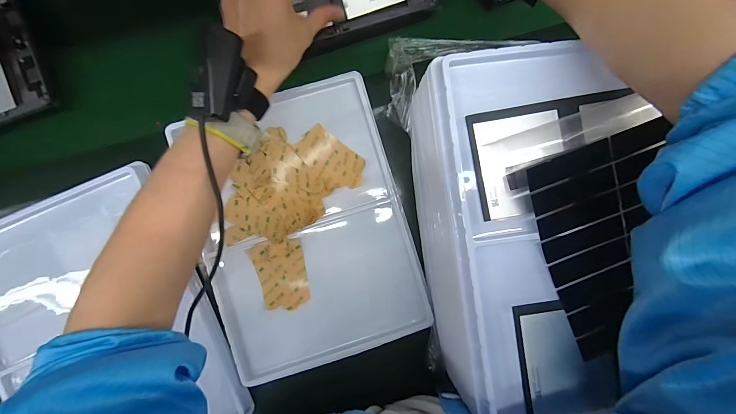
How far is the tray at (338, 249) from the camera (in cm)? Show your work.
Edge pixels: (276, 93), (358, 354)
True span ~ 33.4 cm
Span in pixels = sqrt((358 - 276)**2 + (354 - 93)**2) = 274 px
Focal length ~ 330 px
Depth = focal length * true span / span in pixels = 330 * 33.4 / 274 = 40.2 cm
